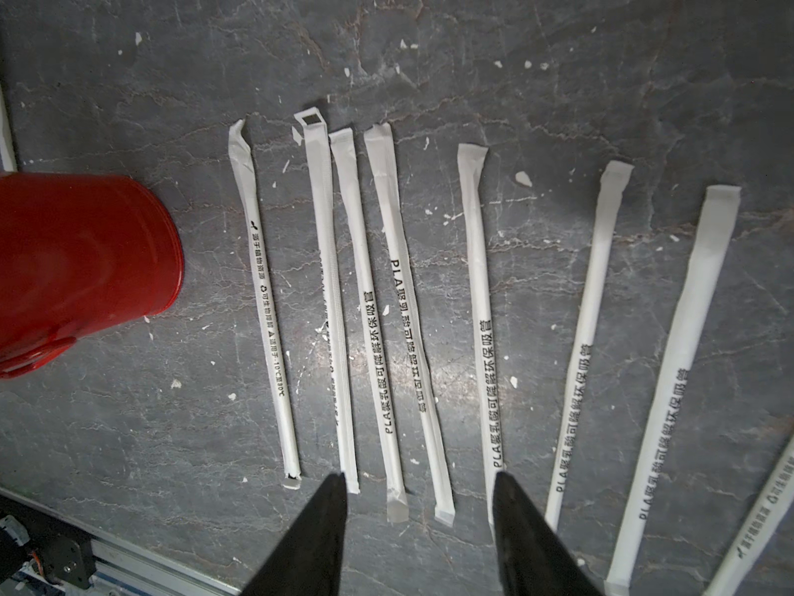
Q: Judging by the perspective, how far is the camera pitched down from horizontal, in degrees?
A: around 66 degrees
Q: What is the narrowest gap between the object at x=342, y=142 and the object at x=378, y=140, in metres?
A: around 0.009 metres
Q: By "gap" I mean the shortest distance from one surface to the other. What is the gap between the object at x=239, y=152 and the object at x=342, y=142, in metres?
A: around 0.053 metres
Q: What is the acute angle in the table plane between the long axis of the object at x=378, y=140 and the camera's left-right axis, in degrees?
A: around 78 degrees
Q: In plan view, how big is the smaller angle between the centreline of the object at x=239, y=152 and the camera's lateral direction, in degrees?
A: around 86 degrees
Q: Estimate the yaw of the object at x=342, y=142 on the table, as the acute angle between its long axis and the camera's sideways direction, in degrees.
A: around 82 degrees
